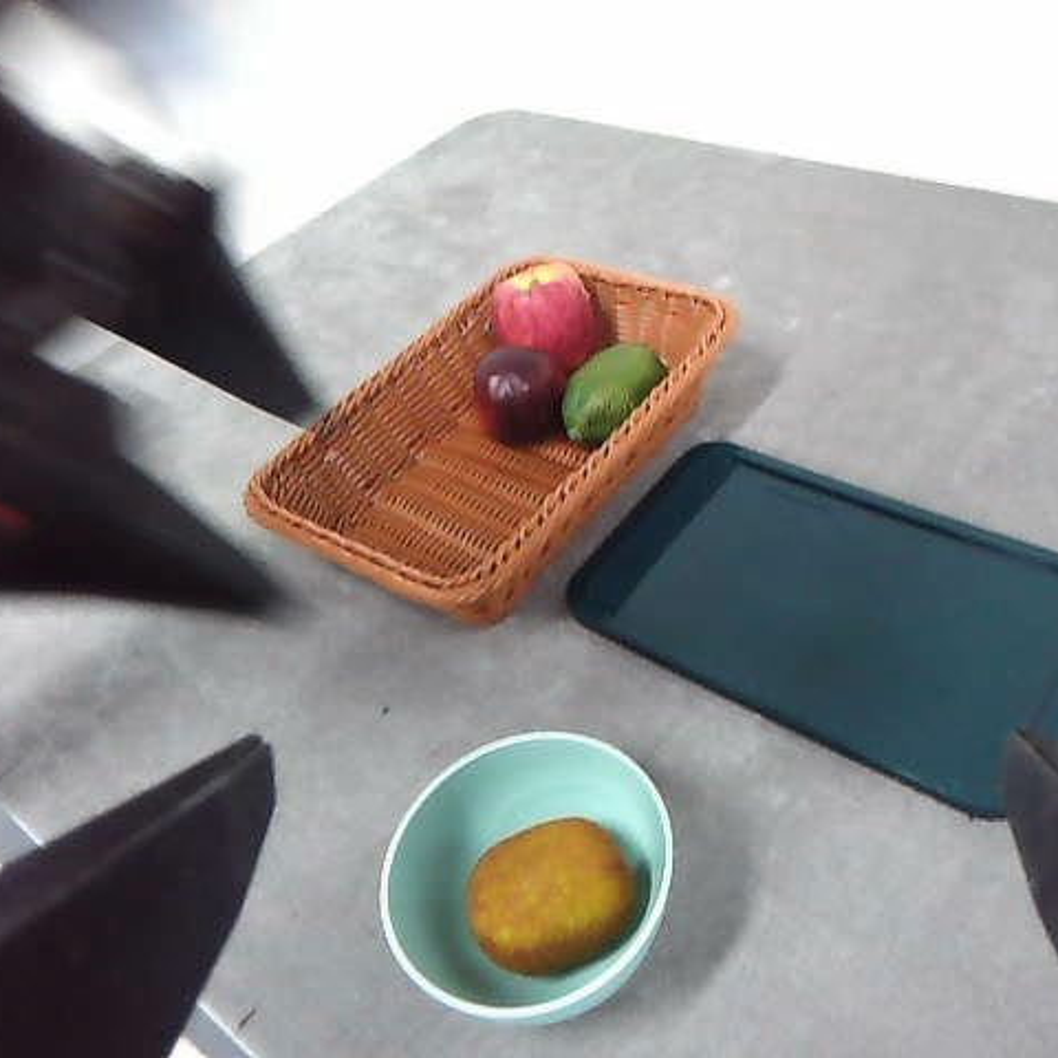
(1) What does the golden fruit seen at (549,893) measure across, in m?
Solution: 0.069 m, roughly.
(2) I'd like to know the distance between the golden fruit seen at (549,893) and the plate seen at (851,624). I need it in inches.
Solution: Approximately 8.4 in.
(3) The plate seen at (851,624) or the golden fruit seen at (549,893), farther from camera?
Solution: The plate is further.
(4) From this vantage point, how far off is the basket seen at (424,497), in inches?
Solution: 25.0 in from the camera.
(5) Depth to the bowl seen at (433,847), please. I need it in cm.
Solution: Depth: 43.6 cm.
